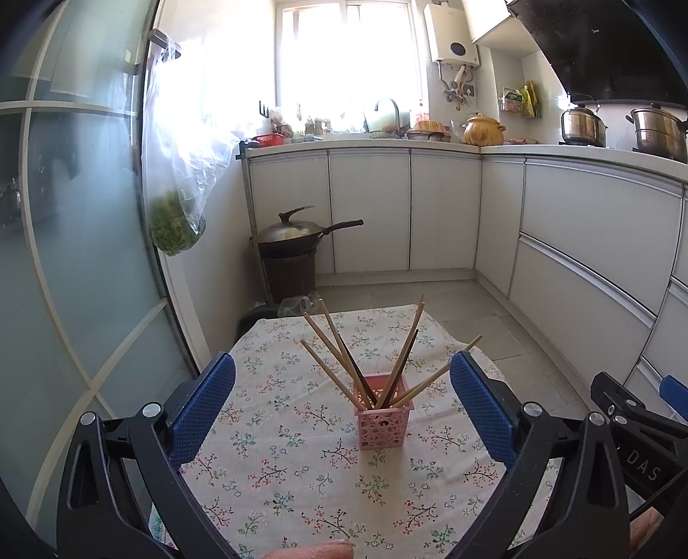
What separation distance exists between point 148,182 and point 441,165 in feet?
4.115

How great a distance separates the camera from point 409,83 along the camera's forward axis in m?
1.489

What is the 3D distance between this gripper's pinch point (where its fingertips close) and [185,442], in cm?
8.7

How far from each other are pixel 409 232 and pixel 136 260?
1.217 m

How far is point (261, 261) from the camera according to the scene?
1101 millimetres

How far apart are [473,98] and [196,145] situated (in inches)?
76.68

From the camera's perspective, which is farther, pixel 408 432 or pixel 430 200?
pixel 430 200

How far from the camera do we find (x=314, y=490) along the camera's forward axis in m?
0.278

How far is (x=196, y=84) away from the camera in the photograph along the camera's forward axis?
55.3 cm

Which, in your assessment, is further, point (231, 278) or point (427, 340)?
point (231, 278)

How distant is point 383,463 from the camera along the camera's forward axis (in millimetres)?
317

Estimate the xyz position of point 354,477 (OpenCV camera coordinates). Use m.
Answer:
(0.015, 0.278, 0.298)

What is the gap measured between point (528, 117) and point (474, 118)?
0.524 metres

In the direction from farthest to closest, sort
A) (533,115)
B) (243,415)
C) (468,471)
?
(533,115), (243,415), (468,471)

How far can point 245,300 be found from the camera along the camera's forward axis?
1.139 metres

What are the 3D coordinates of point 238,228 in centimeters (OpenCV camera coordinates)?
(-46.2, -23.3, 108.9)

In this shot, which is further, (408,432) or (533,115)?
(533,115)

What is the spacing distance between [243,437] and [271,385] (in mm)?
133

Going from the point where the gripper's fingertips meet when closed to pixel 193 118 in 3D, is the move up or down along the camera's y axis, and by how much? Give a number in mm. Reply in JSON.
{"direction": "up", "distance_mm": 317}

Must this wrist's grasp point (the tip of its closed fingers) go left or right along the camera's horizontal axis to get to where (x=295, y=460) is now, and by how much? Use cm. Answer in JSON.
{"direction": "left", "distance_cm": 7.3}

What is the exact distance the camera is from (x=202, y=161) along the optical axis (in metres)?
0.345

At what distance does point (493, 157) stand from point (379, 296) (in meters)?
0.923

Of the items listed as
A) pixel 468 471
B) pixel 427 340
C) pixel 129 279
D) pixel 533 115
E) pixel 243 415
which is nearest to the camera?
pixel 468 471

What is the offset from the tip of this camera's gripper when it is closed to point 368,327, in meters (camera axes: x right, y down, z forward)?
(0.060, 0.079, 0.506)

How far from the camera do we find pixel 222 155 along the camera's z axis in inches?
15.20

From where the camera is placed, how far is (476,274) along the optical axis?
1423 mm

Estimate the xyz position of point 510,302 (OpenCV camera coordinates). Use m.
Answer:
(0.793, 0.100, 1.084)
